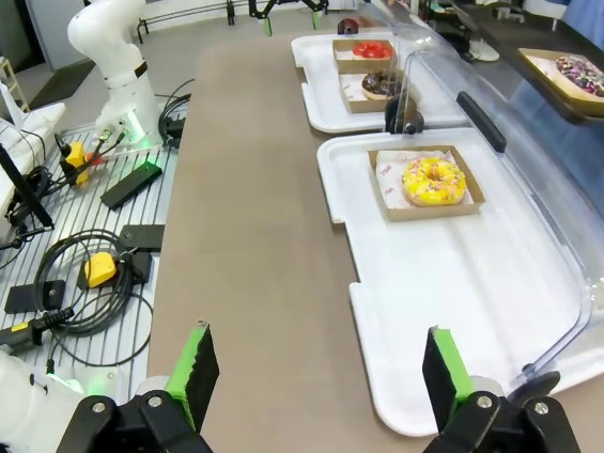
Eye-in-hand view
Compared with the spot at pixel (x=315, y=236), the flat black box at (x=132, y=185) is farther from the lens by 311 mm.
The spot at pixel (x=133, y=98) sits 879 mm from the camera.
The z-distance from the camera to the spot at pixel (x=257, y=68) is 885 mm.
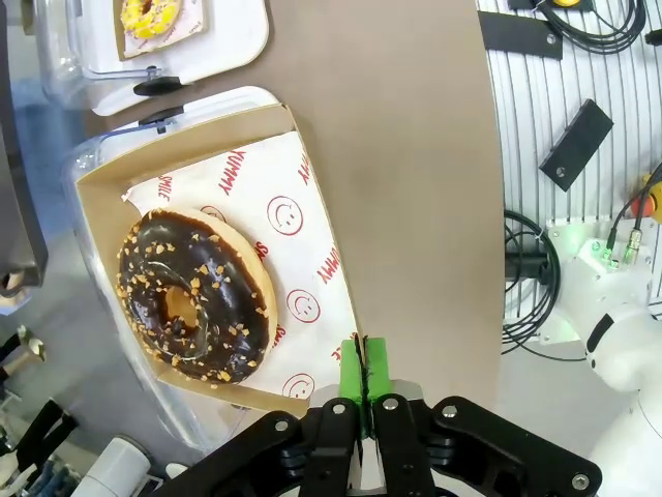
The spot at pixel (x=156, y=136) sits 456 mm from the camera.
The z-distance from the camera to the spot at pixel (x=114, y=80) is 440 mm.
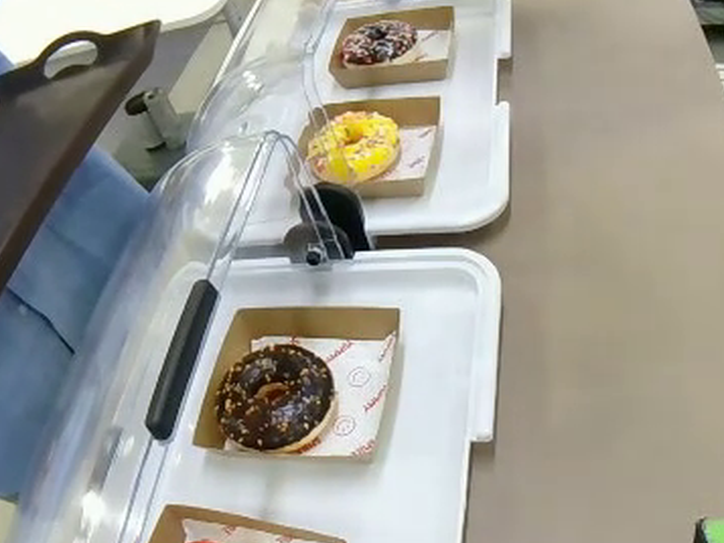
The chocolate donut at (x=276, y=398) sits 545 mm from the camera.
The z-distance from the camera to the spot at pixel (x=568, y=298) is 583 mm.
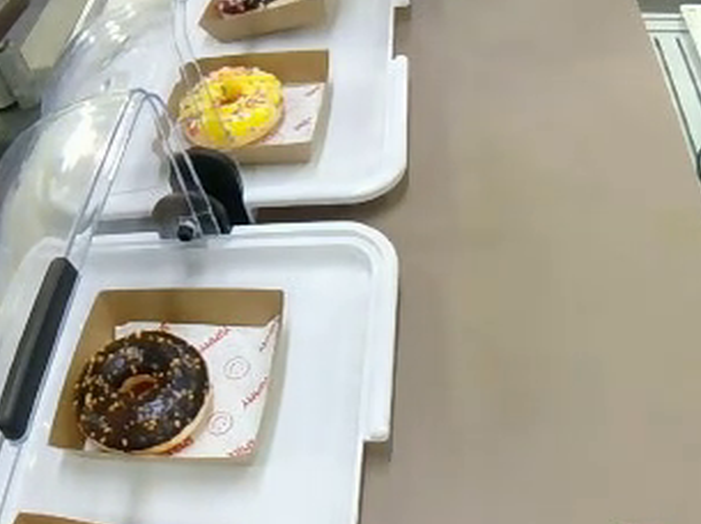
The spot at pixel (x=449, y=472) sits 503 mm from the camera.
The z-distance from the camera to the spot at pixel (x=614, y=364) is 539 mm.
